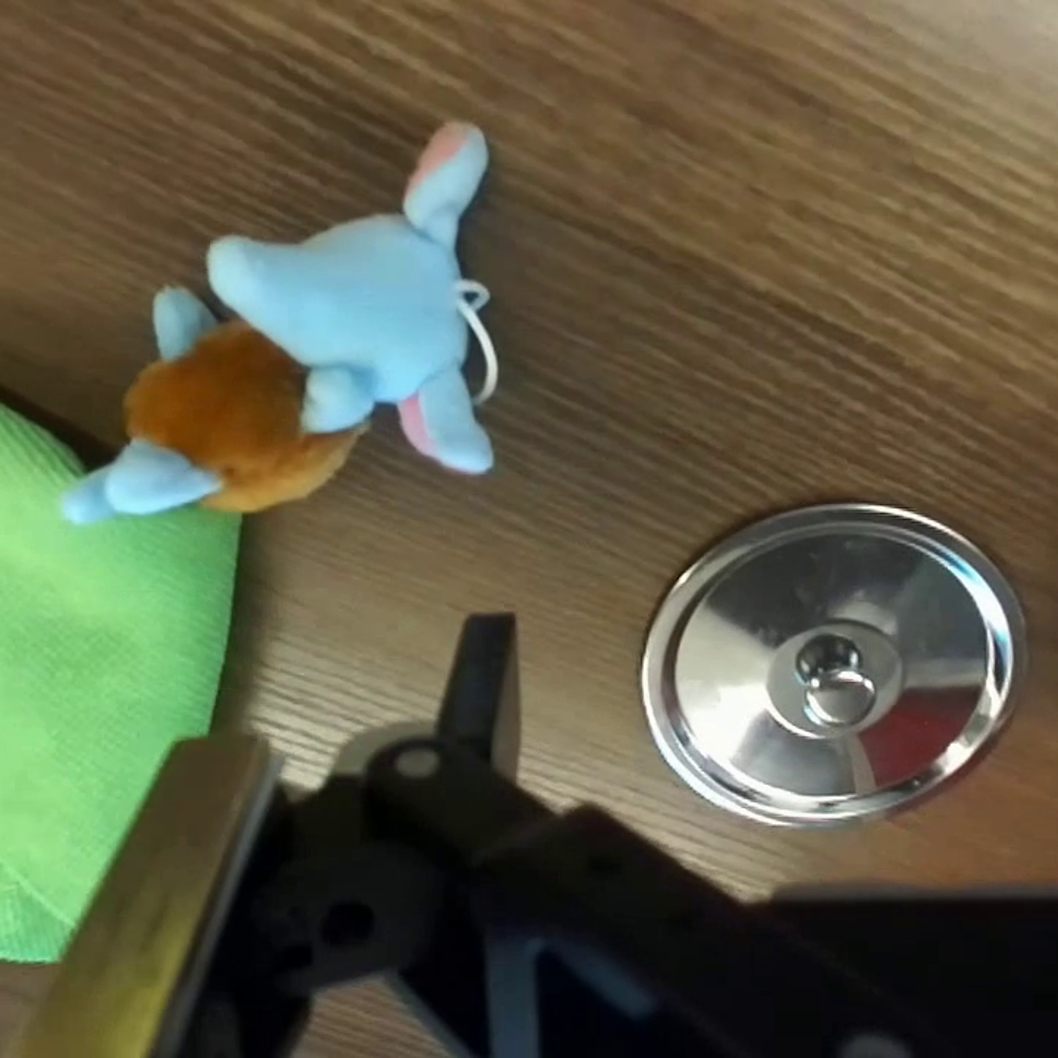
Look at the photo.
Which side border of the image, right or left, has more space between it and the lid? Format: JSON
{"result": "left"}

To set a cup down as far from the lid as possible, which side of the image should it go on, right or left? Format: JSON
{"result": "left"}

